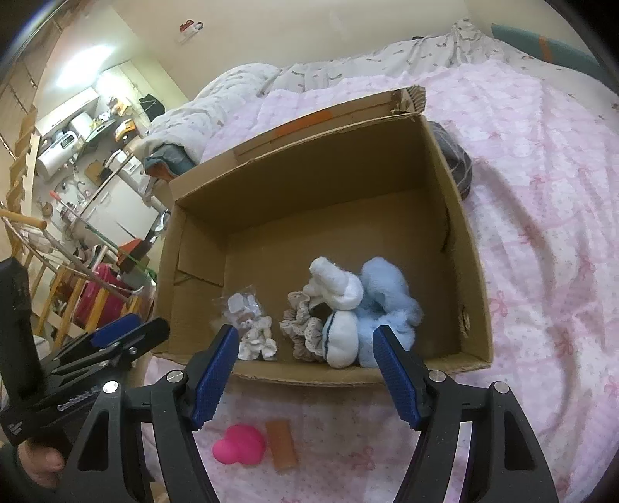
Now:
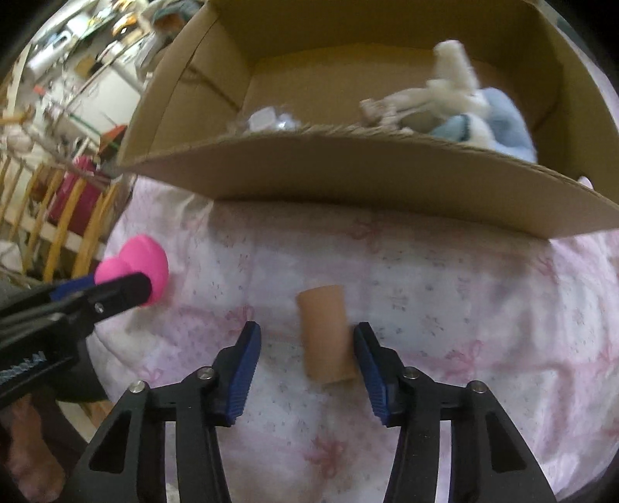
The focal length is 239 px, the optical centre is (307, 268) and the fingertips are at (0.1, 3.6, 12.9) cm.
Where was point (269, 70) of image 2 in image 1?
[237, 249]
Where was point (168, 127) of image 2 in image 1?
[176, 329]
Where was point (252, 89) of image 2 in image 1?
[227, 268]
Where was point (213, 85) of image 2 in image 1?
[199, 278]
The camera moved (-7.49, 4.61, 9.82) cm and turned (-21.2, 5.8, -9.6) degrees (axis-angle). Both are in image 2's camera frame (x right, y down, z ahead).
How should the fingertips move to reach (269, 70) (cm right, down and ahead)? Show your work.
Same point in image 1: (237, 249)
Lens distortion: too large to triangulate
Depth by eye ≈ 18.2 cm
Right of the camera ≈ -4.0 cm
Down from the camera ≈ -20.6 cm
From the fingertips = (right, down, depth) - fingertips = (-4.0, -20.6, 18.2) - (0.1, 3.6, 12.9) = (-4.1, -24.2, 5.3) cm
Is that point where the fingertips would close? no
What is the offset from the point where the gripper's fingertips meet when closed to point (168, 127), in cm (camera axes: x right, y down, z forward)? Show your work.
Same point in image 1: (176, 329)
Lens distortion: too large to triangulate
Depth by eye ≈ 12.2 cm
Right of the camera ≈ -9.6 cm
Down from the camera ≈ -9.7 cm
From the fingertips = (right, down, depth) - fingertips = (-9.6, -9.7, 12.2) - (0.1, 3.6, 12.9) = (-9.7, -13.3, -0.7) cm
Is that point where the fingertips would close? no
